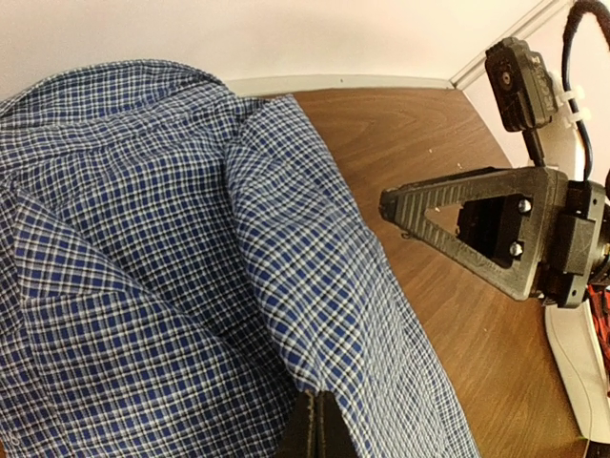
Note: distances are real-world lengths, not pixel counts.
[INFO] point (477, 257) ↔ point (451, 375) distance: 156 mm
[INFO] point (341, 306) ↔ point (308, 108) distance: 198 mm
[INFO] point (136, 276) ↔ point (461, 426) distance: 253 mm
